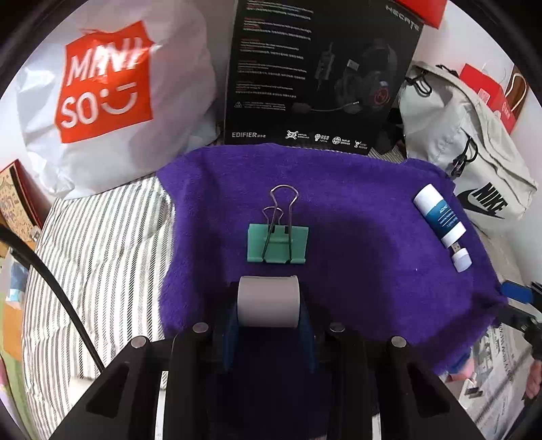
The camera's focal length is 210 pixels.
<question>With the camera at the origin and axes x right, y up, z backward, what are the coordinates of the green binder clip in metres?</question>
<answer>(0.007, -0.006, -0.141)</answer>
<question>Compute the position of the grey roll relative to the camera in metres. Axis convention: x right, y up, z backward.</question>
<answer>(0.000, -0.032, -0.097)</answer>
